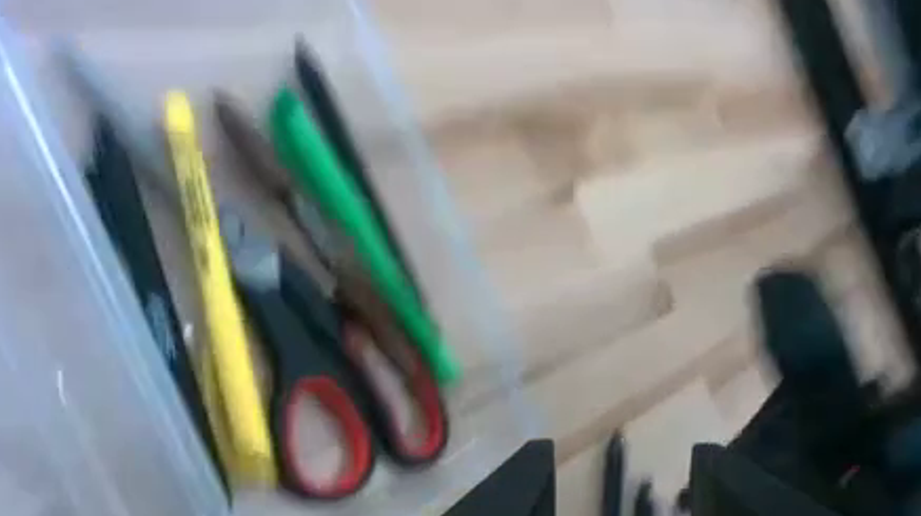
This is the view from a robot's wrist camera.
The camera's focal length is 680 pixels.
Input: Project the fingertip-to-green pen seen at [357, 232] vector onto the approach axis: how long is it? (Unit: centimeters) Return JSON.
Output: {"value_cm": 18.2}
Input: How far is the yellow pen seen at [216, 283] from my fingertips? (Unit: centimeters) Return JSON.
Output: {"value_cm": 19.1}
Input: Given the gripper's current pointing direction, how far ahead of the fingertips is the box seen at [9, 388]? (Unit: centimeters) Return JSON.
Output: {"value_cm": 9.5}
Input: Vertically, in the gripper's view, how far is the green pen seen at [357, 232] from the jaws' center line? (Unit: centimeters) Return JSON. Positive means down.
Output: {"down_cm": -0.7}
Input: Looking at the image, is the box seen at [9, 388] situated on the gripper's left or right? Return JSON.
Output: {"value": "left"}
